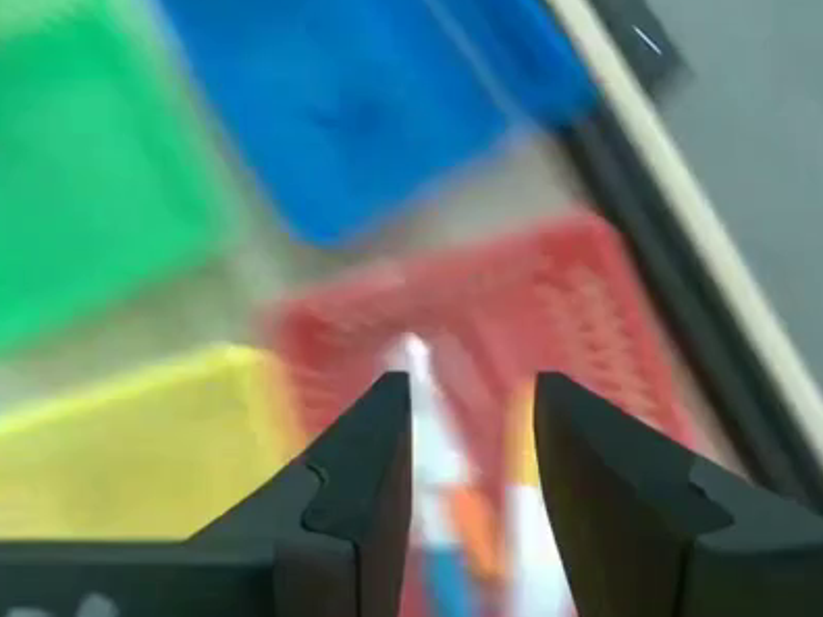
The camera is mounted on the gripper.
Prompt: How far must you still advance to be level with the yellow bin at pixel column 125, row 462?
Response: 104 mm ahead.

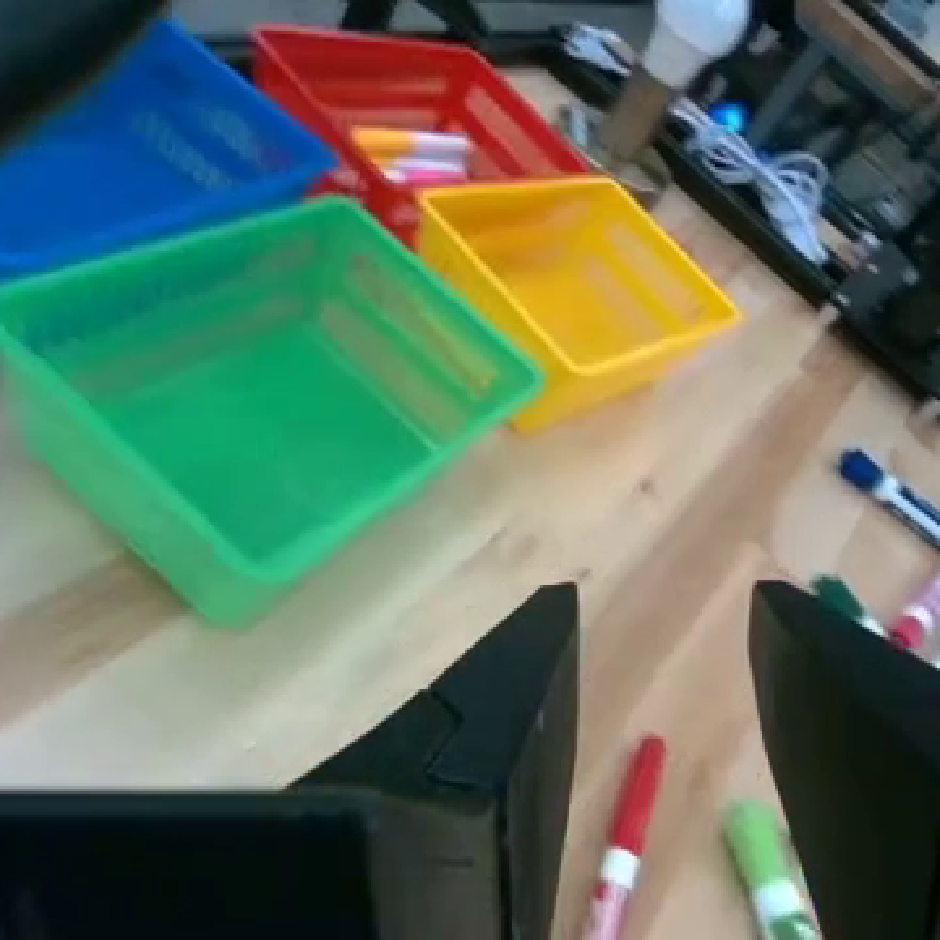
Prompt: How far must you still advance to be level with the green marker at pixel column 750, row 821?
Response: 149 mm ahead.

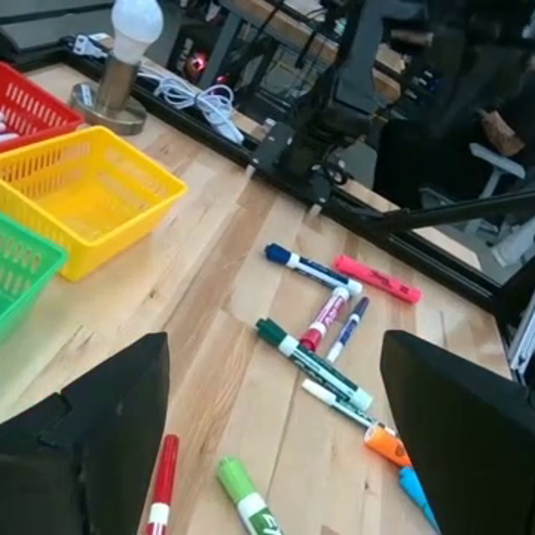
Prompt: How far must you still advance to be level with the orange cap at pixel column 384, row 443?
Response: 229 mm ahead.

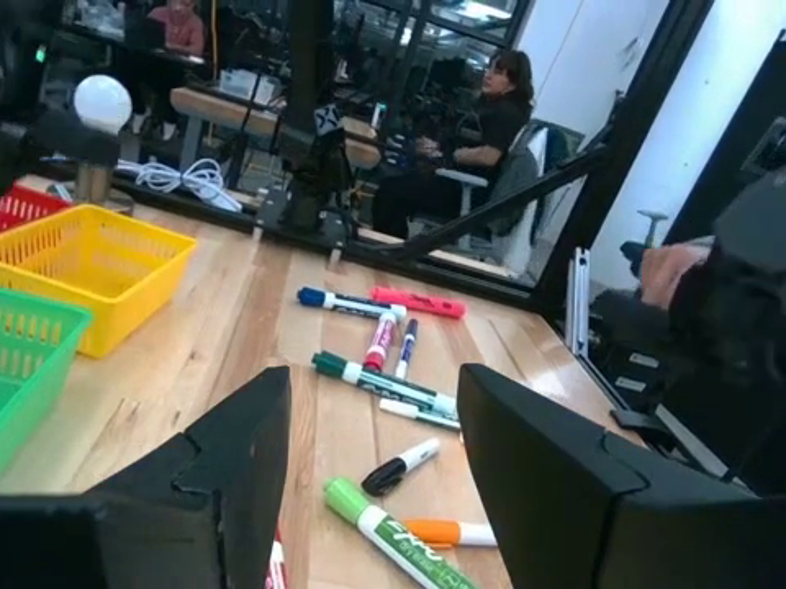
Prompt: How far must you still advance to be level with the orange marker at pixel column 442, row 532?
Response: 149 mm ahead.

